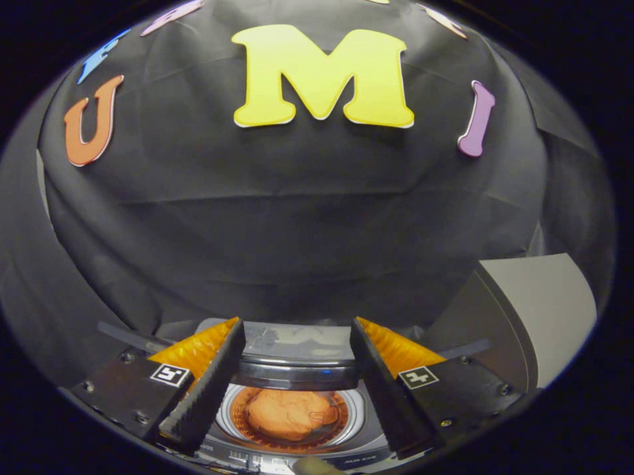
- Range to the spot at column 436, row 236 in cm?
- The spot at column 436, row 236 has a depth from the camera of 58.6 cm.
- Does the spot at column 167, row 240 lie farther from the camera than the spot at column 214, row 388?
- Yes.
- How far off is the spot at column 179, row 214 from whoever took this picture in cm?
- The image puts the spot at column 179, row 214 at a depth of 43.4 cm.
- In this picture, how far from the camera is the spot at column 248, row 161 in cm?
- In this image, the depth of the spot at column 248, row 161 is roughly 38.7 cm.
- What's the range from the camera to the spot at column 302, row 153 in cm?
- Looking through the camera, the spot at column 302, row 153 is about 39.3 cm away.
